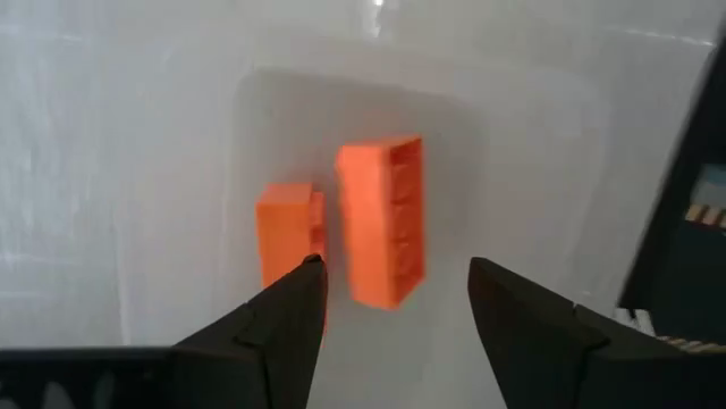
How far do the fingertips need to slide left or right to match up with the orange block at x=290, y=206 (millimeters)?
It comes to 34 mm left.
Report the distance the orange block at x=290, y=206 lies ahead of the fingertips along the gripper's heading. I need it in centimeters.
The orange block at x=290, y=206 is 1.4 cm ahead.
